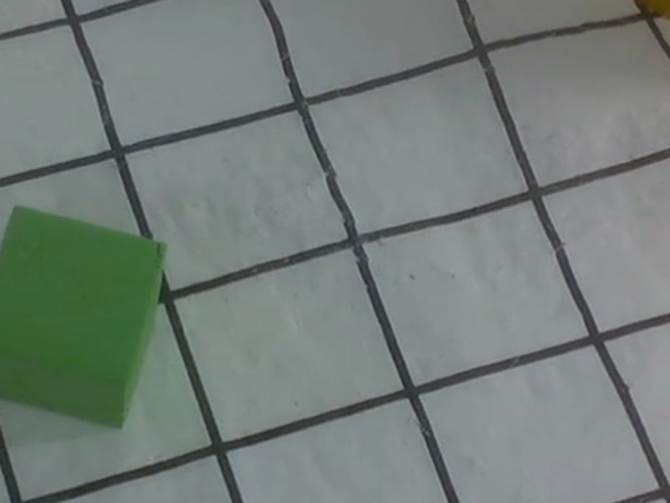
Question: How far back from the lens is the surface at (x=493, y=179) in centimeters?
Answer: About 37.6 cm.

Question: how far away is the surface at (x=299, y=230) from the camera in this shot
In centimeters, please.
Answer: Somewhere near 35.9 cm.

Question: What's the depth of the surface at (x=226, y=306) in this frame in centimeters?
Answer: Depth: 34.6 cm.

